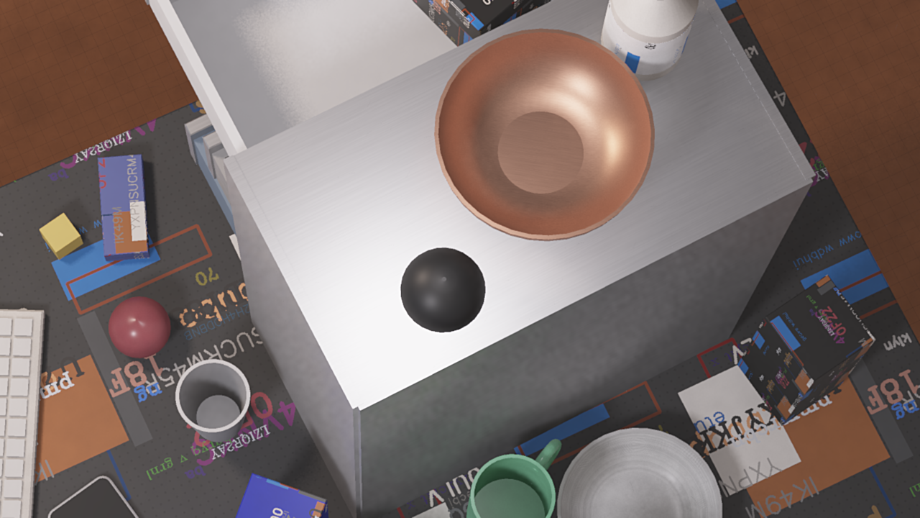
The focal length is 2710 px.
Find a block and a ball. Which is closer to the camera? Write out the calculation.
Block: pixel (61, 236), depth: about 252.8 cm
Ball: pixel (443, 290), depth: about 196.3 cm
Compare the depths: 196.3 < 252.8
Closer to the camera: ball
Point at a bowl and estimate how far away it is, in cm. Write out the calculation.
Pixel: (544, 134)
Endpoints: (467, 57), (620, 211)
Apparent size = sqrt((620 - 467)^2 + (211 - 57)^2) = 217 px
Real size: about 16.2 cm
Distance = focal length * real size / apparent size = 2710 * 16.2 / 217 = 202.3 cm
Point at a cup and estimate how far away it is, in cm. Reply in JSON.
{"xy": [213, 399], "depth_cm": 251.6}
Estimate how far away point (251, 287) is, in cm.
235.2
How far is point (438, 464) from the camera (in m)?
2.39
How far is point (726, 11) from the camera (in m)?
2.64
